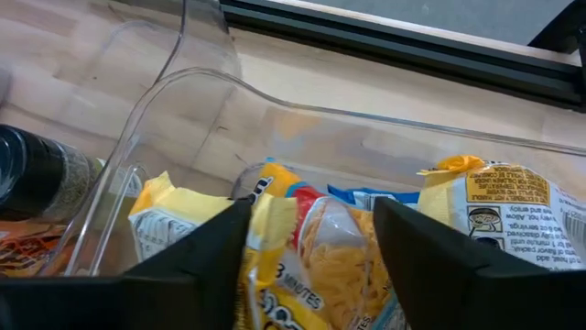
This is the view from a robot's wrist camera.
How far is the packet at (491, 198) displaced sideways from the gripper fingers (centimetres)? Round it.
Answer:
Looks like 6 cm to the right.
